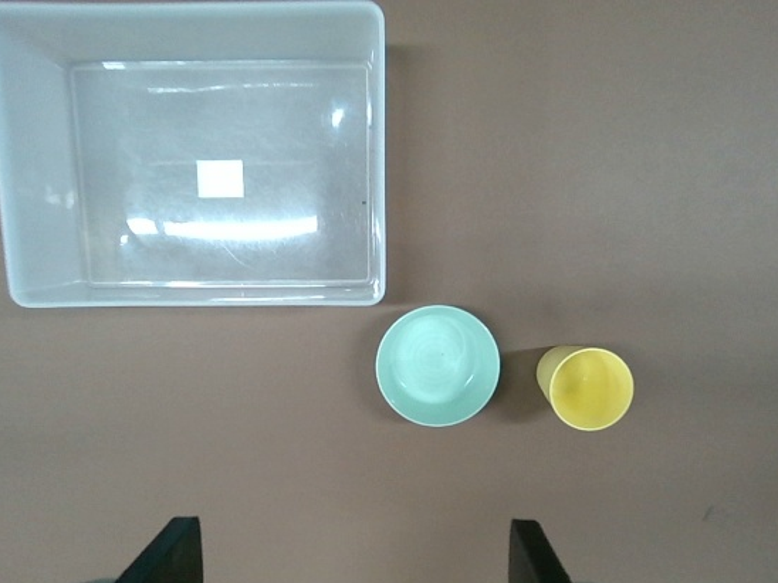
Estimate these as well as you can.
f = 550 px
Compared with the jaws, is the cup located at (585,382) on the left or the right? Right
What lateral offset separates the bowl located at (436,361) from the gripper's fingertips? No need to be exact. 6cm to the right
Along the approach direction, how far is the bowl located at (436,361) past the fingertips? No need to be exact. 41cm
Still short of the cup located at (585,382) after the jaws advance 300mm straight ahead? Yes
